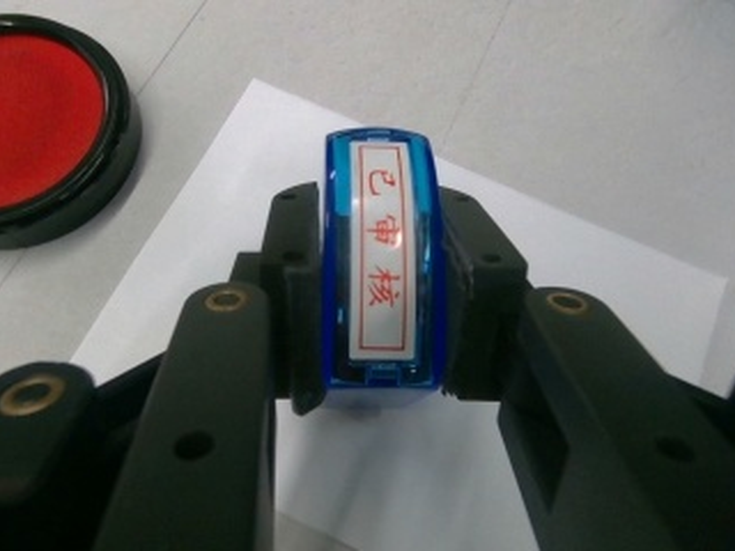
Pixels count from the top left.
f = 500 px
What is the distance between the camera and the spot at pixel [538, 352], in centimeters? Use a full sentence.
The spot at pixel [538, 352] is at a depth of 7 cm.
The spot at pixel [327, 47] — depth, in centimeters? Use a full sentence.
The camera is separated from the spot at pixel [327, 47] by 16 cm.
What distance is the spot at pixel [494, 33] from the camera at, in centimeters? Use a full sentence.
From where the picture was taken, the spot at pixel [494, 33] is about 17 cm away.
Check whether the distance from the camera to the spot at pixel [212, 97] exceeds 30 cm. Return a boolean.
false
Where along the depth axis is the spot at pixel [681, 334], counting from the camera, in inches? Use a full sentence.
Relative to the camera, the spot at pixel [681, 334] sits at a depth of 5 in.
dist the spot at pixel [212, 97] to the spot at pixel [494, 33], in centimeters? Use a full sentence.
Between the spot at pixel [212, 97] and the spot at pixel [494, 33], the distance is 9 cm.
